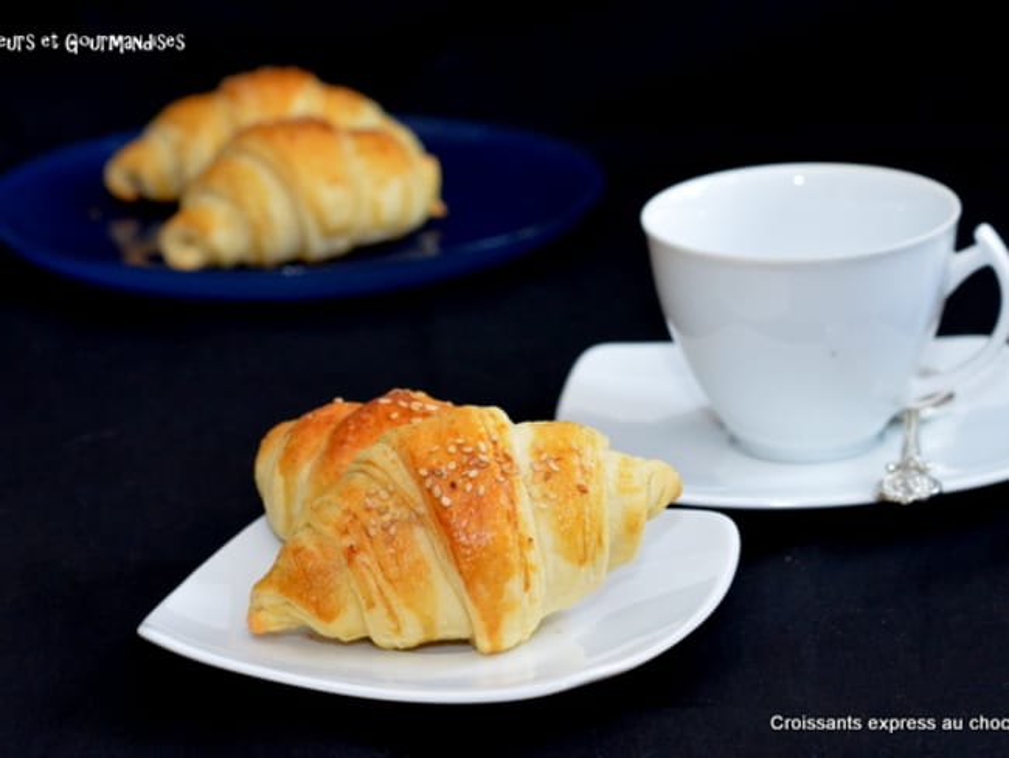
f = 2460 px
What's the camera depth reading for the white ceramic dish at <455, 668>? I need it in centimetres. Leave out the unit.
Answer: 59.2
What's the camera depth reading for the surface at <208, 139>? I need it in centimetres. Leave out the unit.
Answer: 99.0
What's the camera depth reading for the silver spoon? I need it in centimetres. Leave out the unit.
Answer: 66.6
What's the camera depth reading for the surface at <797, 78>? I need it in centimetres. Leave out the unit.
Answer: 108.9
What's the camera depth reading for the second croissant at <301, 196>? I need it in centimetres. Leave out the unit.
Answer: 90.1
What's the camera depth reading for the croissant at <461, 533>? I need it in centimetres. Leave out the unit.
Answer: 58.8
